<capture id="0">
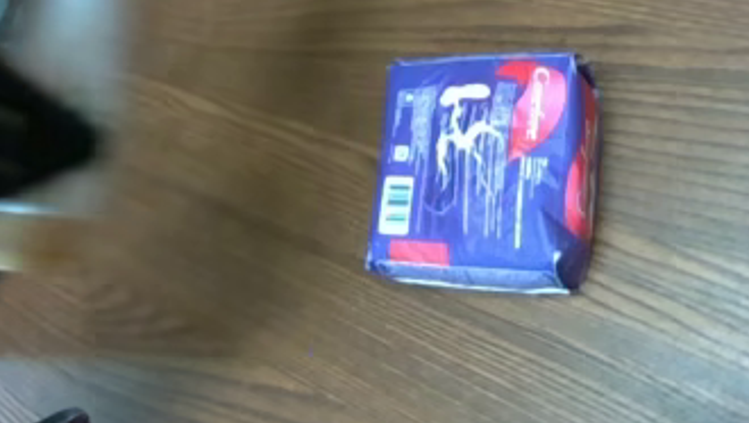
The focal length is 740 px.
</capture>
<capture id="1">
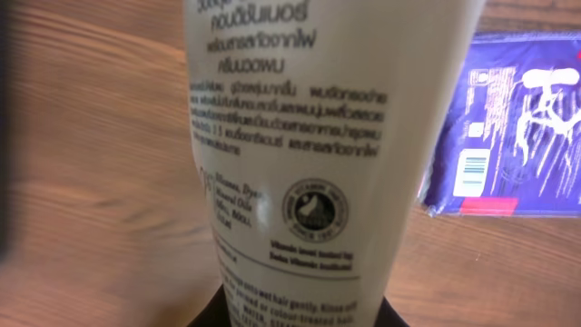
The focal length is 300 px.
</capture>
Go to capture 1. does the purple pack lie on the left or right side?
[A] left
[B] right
B
